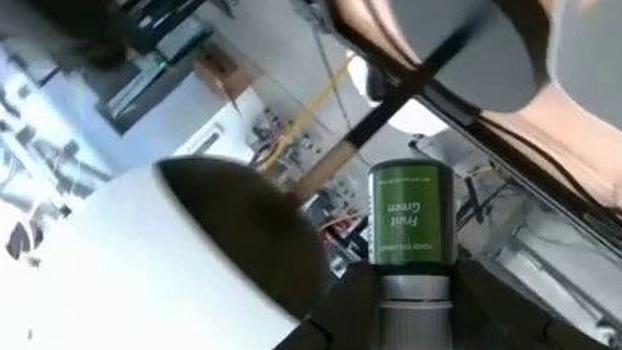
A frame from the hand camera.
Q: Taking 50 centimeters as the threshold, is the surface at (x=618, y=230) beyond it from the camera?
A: no
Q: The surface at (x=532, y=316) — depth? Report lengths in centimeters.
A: 7.1
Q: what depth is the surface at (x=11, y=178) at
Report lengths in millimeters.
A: 4816
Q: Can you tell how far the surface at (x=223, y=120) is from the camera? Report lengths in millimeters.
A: 5632
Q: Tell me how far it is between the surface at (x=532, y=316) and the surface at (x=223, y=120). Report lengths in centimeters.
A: 568.8
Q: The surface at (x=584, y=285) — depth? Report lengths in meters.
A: 2.503
